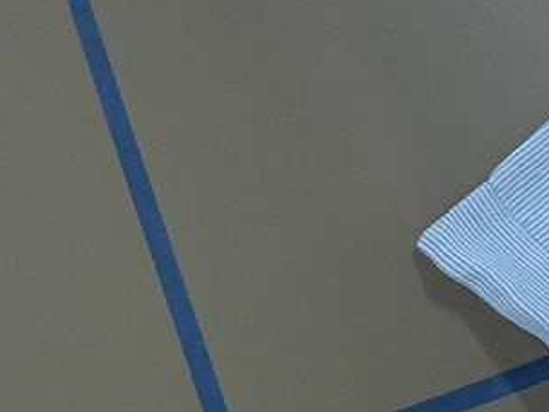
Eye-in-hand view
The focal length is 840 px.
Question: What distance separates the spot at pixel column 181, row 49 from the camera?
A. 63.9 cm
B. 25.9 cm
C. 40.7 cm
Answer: C.

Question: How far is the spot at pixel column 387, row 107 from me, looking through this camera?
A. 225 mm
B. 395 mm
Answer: B.

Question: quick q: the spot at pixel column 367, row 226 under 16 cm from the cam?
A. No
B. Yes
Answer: A.

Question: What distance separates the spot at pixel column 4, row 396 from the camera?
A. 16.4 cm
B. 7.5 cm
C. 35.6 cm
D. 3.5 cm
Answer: C.

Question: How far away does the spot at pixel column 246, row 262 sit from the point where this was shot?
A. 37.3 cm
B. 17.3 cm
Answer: A.

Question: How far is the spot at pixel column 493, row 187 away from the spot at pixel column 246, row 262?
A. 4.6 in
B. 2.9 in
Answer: A.

